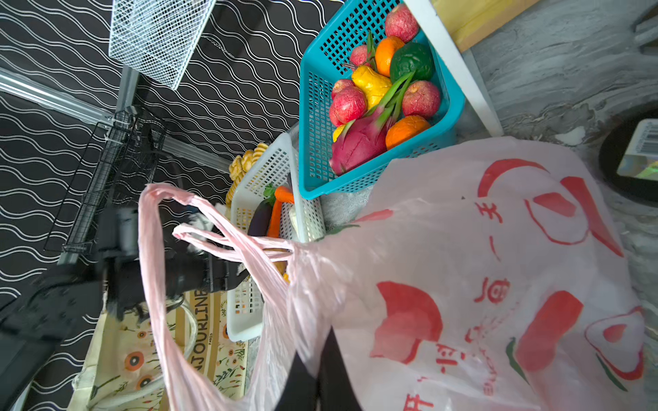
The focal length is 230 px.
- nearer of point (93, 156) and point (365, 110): Point (365, 110)
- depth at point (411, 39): 0.413 m
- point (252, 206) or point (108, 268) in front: Point (108, 268)
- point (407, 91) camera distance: 0.348 m
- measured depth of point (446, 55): 0.189 m
